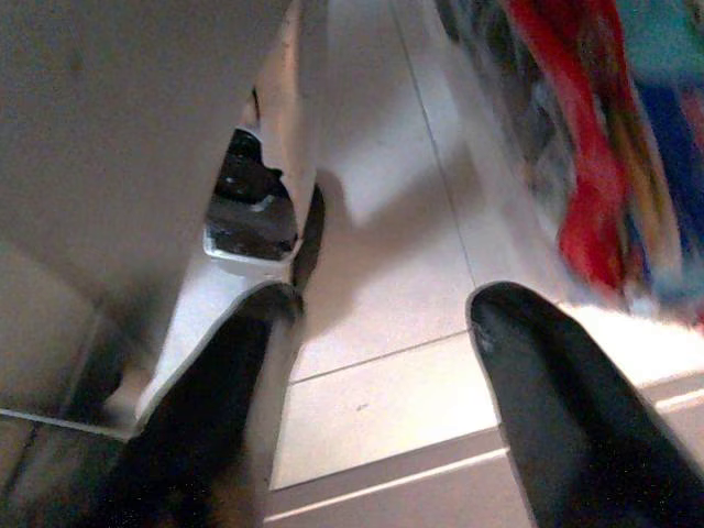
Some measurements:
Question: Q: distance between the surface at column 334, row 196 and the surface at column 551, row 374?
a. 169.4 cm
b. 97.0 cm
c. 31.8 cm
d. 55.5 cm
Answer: d. 55.5 cm

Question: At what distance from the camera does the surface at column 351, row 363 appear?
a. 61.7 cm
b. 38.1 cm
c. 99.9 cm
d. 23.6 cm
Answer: a. 61.7 cm

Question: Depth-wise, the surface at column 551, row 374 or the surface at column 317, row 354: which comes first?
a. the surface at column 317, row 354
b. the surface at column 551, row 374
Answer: b. the surface at column 551, row 374

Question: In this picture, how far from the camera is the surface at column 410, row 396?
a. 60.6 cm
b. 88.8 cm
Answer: a. 60.6 cm

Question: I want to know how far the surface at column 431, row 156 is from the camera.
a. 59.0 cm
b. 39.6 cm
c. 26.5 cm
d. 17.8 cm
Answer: a. 59.0 cm

